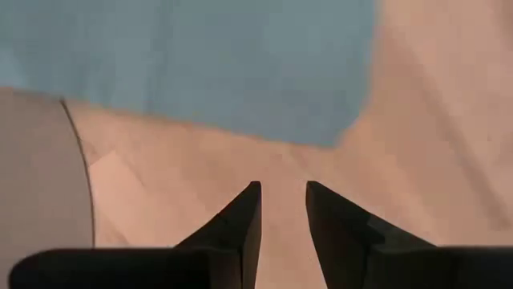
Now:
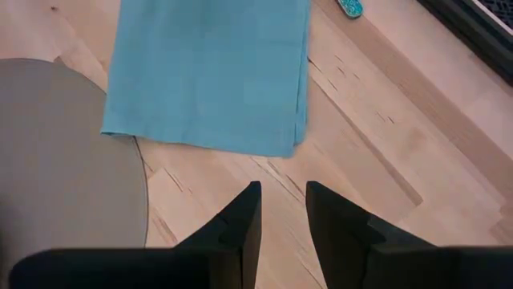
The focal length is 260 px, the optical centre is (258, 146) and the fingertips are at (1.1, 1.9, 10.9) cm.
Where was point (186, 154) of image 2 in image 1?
[154, 131]
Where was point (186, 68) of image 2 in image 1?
out of view
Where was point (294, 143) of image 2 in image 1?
[347, 125]
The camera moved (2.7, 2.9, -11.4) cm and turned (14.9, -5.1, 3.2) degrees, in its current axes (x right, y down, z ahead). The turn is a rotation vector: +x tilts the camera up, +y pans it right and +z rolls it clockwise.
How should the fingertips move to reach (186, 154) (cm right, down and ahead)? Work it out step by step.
Same point in image 1: (154, 131)
Lens distortion: small
With the camera's turn undone = (154, 131) rotated by (-14.9, 5.1, -3.2) degrees = (179, 204)
Disparity in y = 204 - 154 = 50 px
Pixels from centre = 204 - 146 = 58 px
Depth = (focal length × move down - pixels from centre × move ahead) / disparity = (260 × 2.9 - 58 × (-11.4)) / 50 = (754 - (-661.2)) / 50 = 1415.2 / 50 = 28.3 cm
Right of the camera = (x - centre x) × depth / focal length = (186 - 258) × 28.3 / 260 = -7.8 cm
Down from the camera = (y - centre y) × depth / focal length = (154 - 146) × 28.3 / 260 = 0.9 cm
Offset = (right, down, depth) - fingertips = (-7.8, 0.9, 28.3) - (1.1, 1.9, 10.9) = (-8.9, -1.0, 17.4) cm
Between the fingers? no
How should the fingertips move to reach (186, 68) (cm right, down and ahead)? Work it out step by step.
Same point in image 1: out of view, so can't triangulate
Depth ≈ 29.8 cm
Right of the camera = (x - centre x) × depth / focal length = (186 - 258) × 29.8 / 260 = -8.3 cm
Down from the camera = (y - centre y) × depth / focal length = (68 - 146) × 29.8 / 260 = -8.9 cm
Offset = (right, down, depth) - fingertips = (-8.3, -8.9, 29.8) - (1.1, 1.9, 10.9) = (-9.4, -10.8, 18.9) cm
Between the fingers? no
